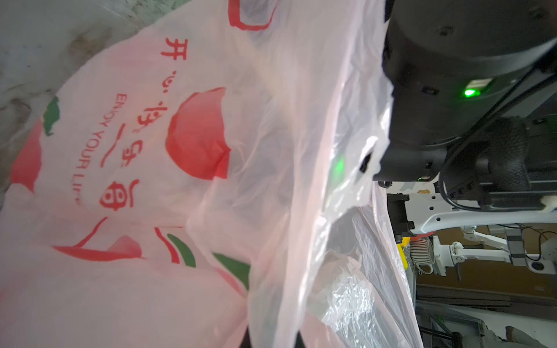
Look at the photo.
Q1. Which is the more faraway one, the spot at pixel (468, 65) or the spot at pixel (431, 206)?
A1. the spot at pixel (431, 206)

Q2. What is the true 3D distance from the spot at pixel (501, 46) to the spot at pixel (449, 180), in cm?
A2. Straight line: 10.7cm.

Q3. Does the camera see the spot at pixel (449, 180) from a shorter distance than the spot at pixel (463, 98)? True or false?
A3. False.

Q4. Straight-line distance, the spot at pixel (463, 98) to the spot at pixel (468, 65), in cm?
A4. About 1.4cm, straight-line.

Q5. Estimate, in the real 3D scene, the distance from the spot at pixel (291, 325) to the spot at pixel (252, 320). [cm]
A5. The distance is about 1.4cm.

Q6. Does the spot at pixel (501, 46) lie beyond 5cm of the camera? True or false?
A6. True.

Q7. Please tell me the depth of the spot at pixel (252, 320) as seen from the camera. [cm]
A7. Its depth is about 6.9cm.

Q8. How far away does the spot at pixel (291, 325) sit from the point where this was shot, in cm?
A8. 6.6cm.

